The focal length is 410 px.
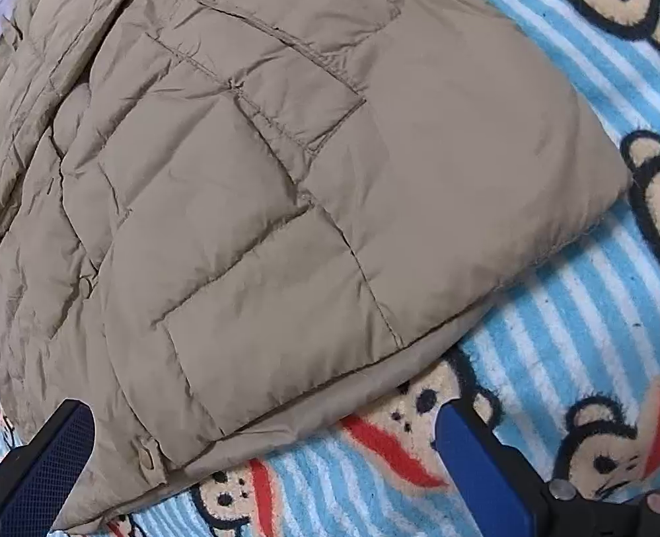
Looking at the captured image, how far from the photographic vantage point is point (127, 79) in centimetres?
22.7

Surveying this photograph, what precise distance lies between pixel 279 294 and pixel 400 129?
0.089m

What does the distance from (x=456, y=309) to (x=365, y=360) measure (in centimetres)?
4.4

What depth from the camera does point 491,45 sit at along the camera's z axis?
0.476ft

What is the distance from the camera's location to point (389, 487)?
0.175 meters

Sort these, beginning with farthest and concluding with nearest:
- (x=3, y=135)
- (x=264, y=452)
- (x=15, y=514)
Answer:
(x=3, y=135) → (x=264, y=452) → (x=15, y=514)

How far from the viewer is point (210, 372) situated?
0.185 m

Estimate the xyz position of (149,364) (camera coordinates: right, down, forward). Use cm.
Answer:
(-9.7, 5.2, 20.1)

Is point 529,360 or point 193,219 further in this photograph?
point 193,219

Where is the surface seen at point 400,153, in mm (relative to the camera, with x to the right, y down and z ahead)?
(30, -47, 164)

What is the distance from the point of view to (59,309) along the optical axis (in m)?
0.252

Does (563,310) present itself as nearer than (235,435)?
Yes

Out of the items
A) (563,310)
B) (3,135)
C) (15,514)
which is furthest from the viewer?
(3,135)

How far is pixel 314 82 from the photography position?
179 millimetres

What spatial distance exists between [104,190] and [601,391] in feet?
0.967

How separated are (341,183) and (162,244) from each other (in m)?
0.102

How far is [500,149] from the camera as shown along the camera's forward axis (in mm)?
140

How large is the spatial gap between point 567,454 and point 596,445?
0.014m

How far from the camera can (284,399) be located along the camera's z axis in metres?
0.175

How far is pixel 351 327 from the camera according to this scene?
0.545 feet

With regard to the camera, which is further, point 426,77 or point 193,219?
point 193,219

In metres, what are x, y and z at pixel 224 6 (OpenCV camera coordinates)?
(-0.056, -0.158, 0.202)

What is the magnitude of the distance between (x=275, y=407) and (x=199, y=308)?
0.061 metres
